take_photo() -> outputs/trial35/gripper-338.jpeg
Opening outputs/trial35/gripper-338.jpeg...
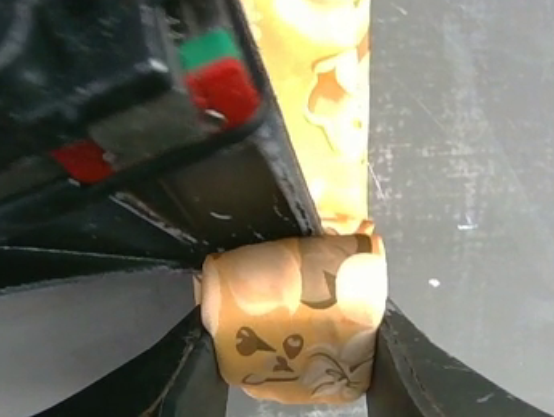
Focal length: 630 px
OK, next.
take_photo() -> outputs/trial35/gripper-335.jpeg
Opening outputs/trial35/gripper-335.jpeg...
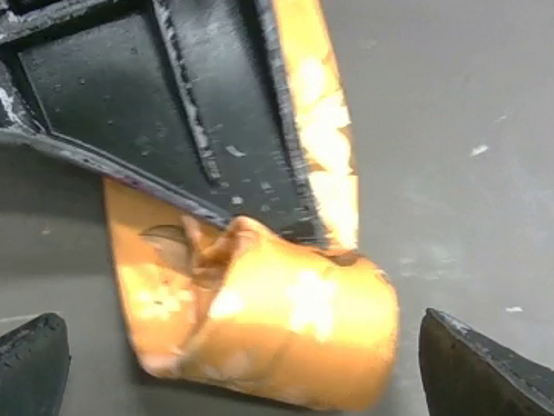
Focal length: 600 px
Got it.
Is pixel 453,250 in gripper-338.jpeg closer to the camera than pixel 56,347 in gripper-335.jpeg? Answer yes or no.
No

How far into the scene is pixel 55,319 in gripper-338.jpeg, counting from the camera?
15.3 cm

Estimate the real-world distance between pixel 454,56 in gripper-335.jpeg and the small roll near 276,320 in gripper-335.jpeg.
13.7 cm

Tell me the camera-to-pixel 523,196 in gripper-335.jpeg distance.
19.9 cm

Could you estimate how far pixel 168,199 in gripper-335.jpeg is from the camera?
14.7 cm

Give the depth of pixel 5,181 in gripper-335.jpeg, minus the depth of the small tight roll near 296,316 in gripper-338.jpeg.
5.9 cm

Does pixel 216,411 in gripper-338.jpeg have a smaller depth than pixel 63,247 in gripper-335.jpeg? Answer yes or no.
Yes

